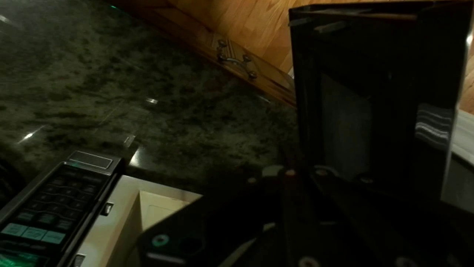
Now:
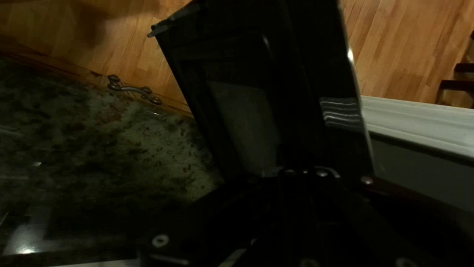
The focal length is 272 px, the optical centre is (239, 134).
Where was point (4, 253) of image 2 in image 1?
[129, 164]
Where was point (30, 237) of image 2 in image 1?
[146, 159]
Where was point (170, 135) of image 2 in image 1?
[257, 111]
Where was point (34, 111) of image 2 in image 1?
[164, 73]
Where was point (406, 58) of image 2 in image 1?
out of view
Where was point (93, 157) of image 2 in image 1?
[196, 114]
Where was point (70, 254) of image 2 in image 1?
[167, 178]
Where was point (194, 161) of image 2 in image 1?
[271, 137]
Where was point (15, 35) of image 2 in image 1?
out of view
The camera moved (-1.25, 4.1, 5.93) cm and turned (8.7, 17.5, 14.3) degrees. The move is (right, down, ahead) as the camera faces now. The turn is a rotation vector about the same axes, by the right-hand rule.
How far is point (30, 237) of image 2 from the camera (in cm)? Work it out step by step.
Match in image 1: (146, 159)
Lens distortion: small
Corrected for the turn = (146, 159) rotated by (-8.7, -17.5, -14.3) degrees = (51, 249)
Shift in x = 51 − 30 = 21 px
Pixels from centre = 51 − 239 = -188 px
Depth = (focal length × move right − pixels from centre × move ahead) / shift = (272 × (-1.25) − (-188) × 5.93) / 21 = (-340 − (-1114.84)) / 21 = 774.84 / 21 = 36.9 cm
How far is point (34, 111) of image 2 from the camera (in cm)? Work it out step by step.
Match in image 1: (164, 73)
Lens distortion: small
Corrected for the turn = (164, 73) rotated by (-8.7, -17.5, -14.3) degrees = (56, 143)
Shift in y = 143 − 111 = 32 px
Pixels from centre = 143 − 134 = 9 px
Depth = (focal length × move down − pixels from centre × move ahead) / shift = (272 × 4.1 − 9 × 5.93) / 32 = (1115.2 − 53.37) / 32 = 1061.83 / 32 = 33.2 cm
